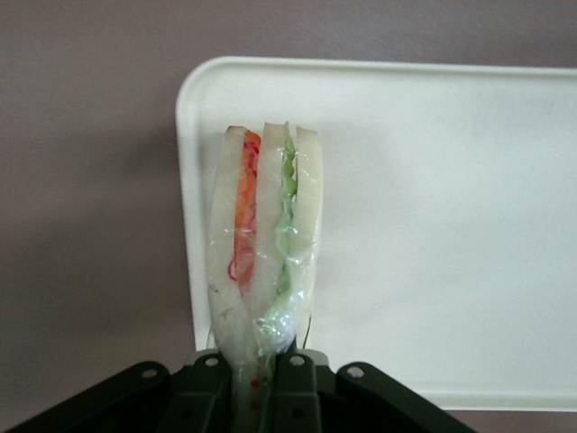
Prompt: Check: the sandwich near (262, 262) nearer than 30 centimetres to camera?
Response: yes

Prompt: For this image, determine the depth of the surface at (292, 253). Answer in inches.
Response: Around 5.1 inches.

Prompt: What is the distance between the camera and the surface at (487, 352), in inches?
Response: Its depth is about 11.3 inches.

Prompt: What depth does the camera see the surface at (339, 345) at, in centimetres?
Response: That's 28.4 centimetres.

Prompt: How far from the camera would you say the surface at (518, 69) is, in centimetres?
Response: 21.2 centimetres, roughly.

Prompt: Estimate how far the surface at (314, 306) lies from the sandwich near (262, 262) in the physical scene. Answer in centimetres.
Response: Best guess: 15.5 centimetres.

